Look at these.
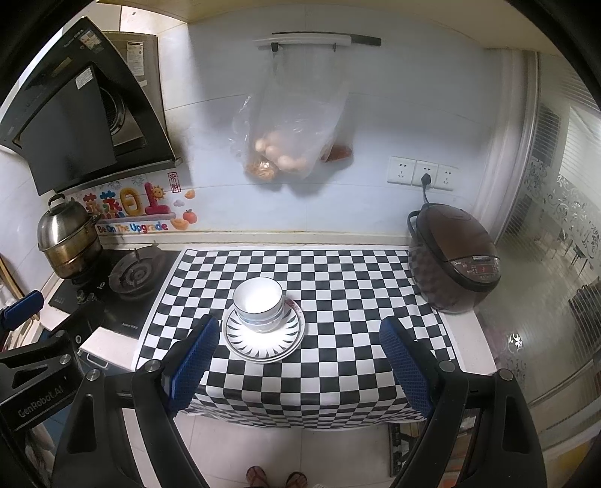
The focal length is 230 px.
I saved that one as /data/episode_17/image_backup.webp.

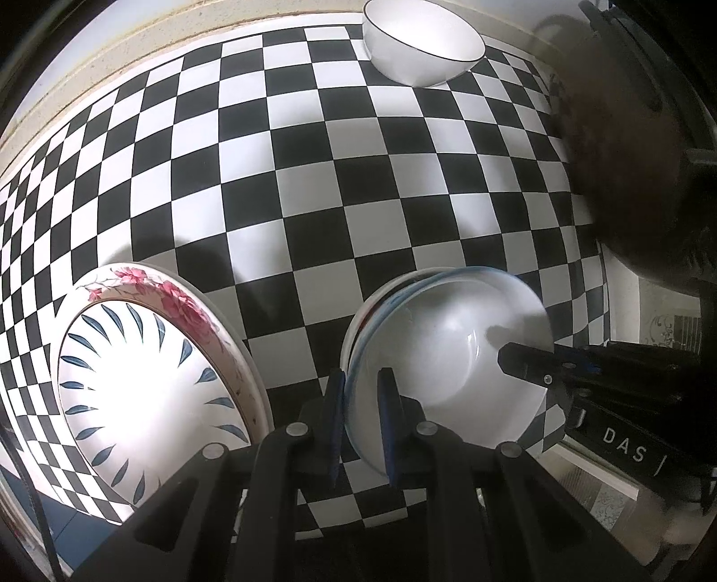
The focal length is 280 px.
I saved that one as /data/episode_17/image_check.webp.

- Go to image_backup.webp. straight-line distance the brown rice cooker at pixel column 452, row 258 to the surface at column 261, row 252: 61.7 centimetres.
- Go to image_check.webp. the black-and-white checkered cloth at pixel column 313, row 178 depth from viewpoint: 18.5 centimetres.
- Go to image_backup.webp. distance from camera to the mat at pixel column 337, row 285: 70.4 centimetres.
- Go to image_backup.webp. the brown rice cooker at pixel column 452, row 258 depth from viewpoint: 48.0 centimetres.
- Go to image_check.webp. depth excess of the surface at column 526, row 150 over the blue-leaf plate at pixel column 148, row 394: 7.4 centimetres.
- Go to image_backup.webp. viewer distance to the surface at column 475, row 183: 64.9 centimetres.
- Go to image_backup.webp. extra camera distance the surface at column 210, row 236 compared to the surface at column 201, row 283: 14.8 centimetres.
